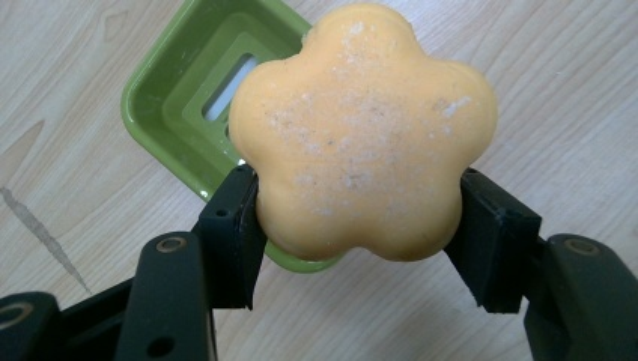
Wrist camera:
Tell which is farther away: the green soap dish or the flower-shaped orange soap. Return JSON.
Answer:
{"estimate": "green soap dish"}
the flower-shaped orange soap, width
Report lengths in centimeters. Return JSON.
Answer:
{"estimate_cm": 6.0}
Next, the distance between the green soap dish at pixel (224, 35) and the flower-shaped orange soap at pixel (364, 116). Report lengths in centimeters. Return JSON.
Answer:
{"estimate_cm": 11.8}
